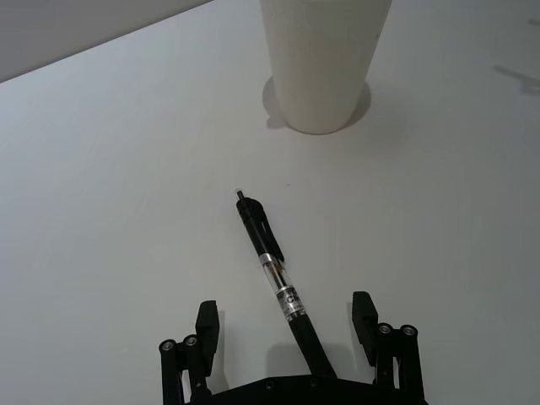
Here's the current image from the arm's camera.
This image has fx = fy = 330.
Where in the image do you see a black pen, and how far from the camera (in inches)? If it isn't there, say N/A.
268,257, 8.0 inches

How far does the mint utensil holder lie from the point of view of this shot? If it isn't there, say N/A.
N/A

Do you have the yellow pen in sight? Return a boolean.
False

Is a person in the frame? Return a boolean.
False

